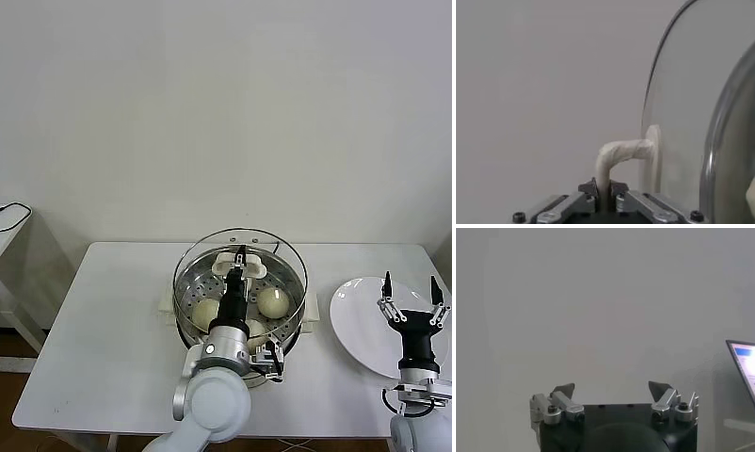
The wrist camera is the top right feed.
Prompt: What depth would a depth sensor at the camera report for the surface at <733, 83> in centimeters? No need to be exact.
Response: 30 cm.

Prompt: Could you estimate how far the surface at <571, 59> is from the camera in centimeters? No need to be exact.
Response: 52 cm.

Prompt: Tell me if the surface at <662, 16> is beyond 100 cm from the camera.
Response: No.

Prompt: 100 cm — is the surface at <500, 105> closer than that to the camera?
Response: Yes.

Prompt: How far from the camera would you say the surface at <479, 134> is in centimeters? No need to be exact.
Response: 49 cm.

